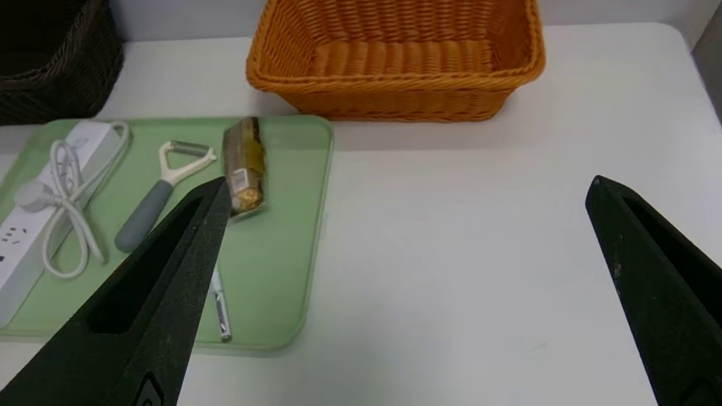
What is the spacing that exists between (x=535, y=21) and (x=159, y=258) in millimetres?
464

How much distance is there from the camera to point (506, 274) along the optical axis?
40.5 centimetres

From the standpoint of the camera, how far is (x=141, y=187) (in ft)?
1.661

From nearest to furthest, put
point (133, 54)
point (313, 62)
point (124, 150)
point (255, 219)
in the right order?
point (255, 219) → point (124, 150) → point (313, 62) → point (133, 54)

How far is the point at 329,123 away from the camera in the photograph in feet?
1.693

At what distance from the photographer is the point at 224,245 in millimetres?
453

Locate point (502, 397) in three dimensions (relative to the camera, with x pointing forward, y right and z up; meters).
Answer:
(0.352, 0.109, -0.149)

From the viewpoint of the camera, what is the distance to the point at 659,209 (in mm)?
421

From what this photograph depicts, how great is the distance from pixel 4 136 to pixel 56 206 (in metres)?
0.198

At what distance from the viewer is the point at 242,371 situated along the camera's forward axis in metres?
0.386

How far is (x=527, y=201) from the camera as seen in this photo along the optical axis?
1.450ft

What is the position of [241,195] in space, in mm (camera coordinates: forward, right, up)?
(447, -114, 7)

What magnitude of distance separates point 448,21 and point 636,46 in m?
0.222

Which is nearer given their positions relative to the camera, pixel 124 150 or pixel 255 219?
pixel 255 219

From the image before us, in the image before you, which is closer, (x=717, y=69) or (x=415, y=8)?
(x=415, y=8)

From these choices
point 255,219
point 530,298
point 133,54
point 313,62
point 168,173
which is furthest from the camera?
point 133,54

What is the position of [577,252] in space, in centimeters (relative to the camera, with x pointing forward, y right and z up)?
(40.8, 19.2, -4.4)

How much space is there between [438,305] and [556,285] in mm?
103

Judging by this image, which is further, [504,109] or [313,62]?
[313,62]

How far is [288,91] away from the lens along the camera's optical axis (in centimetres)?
45.9

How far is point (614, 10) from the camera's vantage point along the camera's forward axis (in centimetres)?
55.9

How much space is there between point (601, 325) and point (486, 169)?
0.179 metres

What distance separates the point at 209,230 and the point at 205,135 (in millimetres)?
469
